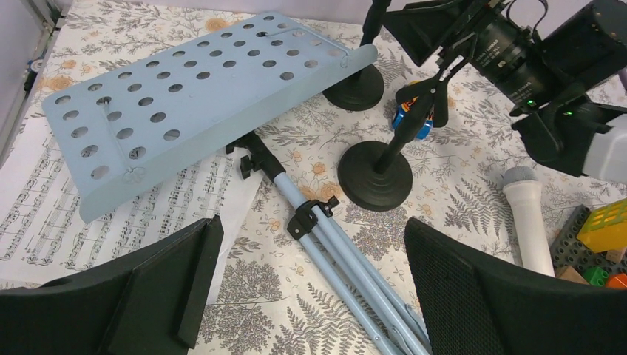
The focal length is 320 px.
Which is nearer the left edge of the frame, the sheet music @ column 44, row 214 or the white mic @ column 527, row 214?
the sheet music
If crop_x is updated from the sheet music @ column 44, row 214's center x to the white mic @ column 527, row 214's center x, does the crop move toward the left or right?
right
